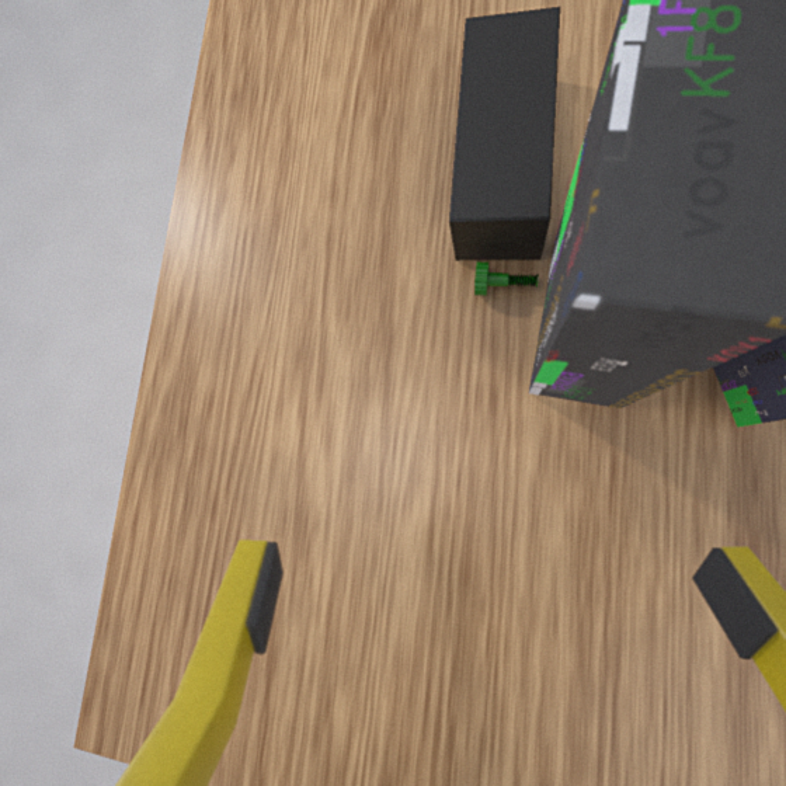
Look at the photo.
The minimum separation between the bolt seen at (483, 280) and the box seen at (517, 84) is 0.4 centimetres.
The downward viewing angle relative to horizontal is 75°.
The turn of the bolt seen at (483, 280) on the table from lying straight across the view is 7°.
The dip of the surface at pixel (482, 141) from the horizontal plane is 0°.
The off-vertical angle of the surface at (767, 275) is 90°.
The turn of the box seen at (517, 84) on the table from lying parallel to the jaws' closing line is 85°.
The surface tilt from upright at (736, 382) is 0°.
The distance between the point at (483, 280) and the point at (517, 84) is 7.6 centimetres.
